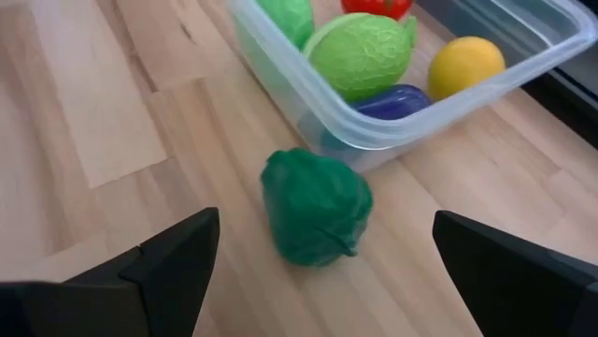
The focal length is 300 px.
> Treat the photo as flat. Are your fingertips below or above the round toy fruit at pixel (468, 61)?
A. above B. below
B
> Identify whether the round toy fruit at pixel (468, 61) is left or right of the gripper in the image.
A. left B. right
B
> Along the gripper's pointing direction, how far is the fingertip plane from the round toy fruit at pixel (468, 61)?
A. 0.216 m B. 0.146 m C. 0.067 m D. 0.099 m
D
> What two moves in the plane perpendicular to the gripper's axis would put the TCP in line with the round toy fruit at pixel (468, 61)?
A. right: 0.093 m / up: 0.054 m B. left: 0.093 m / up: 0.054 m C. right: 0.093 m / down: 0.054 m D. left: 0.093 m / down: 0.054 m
A
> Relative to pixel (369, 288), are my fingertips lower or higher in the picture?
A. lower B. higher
B
